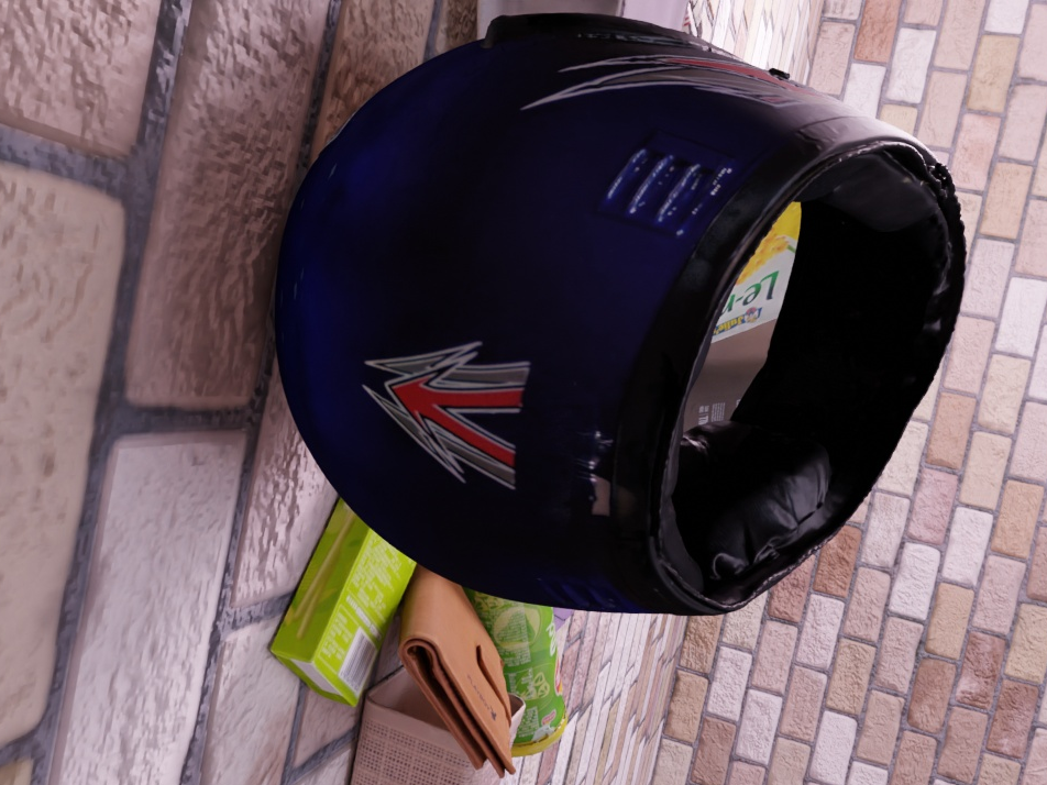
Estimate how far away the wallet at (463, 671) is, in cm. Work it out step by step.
Opposite edges: (409, 582), (514, 772)
Real size: about 13.3 cm
Size in the image = sqrt((514 - 409)^2 + (772 - 582)^2) = 217 px
Focal length: about 1010 px
Depth = focal length * real size / size in the image = 1010 * 13.3 / 217 = 61.9 cm
